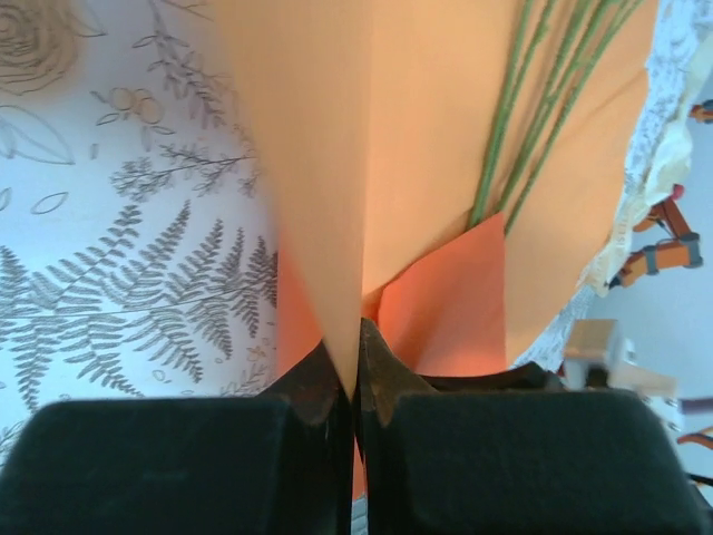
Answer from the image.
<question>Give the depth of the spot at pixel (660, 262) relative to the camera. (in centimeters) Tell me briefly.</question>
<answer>The camera sees the spot at pixel (660, 262) at a depth of 68.0 centimeters.</answer>
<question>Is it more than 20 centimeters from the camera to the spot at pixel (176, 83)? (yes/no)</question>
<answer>No.</answer>
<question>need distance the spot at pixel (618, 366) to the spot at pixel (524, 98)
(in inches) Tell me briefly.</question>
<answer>From the spot at pixel (618, 366) to the spot at pixel (524, 98) it is 8.0 inches.</answer>
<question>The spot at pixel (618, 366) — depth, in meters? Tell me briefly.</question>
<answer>The spot at pixel (618, 366) has a depth from the camera of 0.228 meters.</answer>
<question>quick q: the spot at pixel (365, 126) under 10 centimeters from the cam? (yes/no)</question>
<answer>No.</answer>
